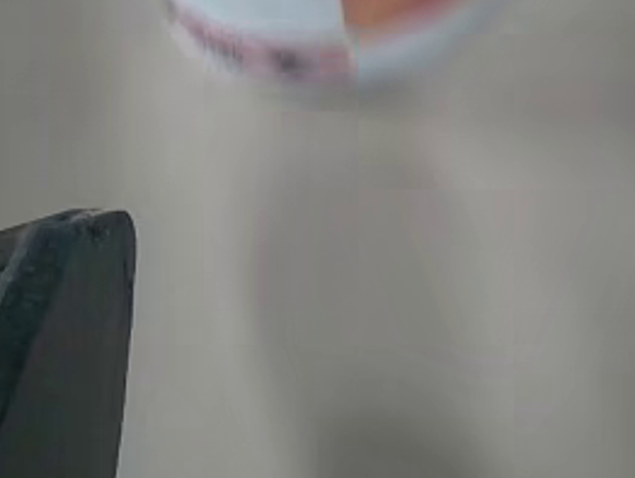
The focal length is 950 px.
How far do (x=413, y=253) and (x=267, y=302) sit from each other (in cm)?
2.1

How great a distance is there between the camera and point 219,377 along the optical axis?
12.3cm

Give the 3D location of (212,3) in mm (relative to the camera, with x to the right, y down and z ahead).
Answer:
(-15, -33, 131)

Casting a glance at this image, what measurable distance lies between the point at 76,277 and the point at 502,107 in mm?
78

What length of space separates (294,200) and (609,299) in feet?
0.149

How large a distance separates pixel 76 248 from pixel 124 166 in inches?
2.46

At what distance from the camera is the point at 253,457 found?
0.385ft

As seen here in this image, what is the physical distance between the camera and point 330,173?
0.137m

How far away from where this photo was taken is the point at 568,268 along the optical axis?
0.408ft

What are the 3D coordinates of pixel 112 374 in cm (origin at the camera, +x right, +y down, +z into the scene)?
(-1.9, 1.3, 9.3)

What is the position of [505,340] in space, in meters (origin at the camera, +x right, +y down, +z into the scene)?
(0.024, 0.013, 0.121)

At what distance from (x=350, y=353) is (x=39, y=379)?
0.058 metres

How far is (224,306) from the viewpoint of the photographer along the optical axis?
5.07 inches

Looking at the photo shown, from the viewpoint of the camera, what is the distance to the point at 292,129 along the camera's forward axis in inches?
5.57

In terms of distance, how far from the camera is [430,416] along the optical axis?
11.8cm

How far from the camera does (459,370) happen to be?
0.120 m

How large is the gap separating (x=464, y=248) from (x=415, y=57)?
31 millimetres

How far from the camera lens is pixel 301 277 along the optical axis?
130mm
